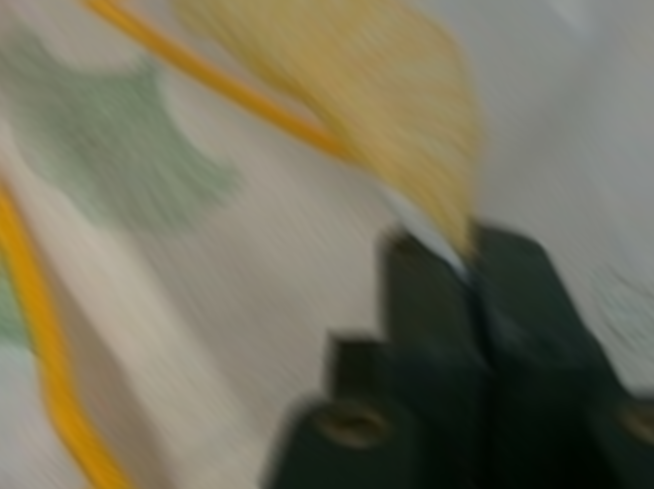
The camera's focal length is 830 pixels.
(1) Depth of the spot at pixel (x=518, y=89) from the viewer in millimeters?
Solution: around 165 millimeters
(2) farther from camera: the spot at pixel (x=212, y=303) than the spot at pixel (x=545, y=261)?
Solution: yes
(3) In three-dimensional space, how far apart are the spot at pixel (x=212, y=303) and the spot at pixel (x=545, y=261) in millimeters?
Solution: around 66 millimeters
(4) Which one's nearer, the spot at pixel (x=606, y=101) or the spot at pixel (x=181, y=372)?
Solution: the spot at pixel (x=181, y=372)
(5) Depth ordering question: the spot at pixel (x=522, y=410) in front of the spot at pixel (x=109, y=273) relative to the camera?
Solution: yes
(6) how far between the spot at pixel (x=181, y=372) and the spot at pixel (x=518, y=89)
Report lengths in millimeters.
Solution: around 85 millimeters
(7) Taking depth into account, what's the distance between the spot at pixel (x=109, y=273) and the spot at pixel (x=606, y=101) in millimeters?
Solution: around 101 millimeters
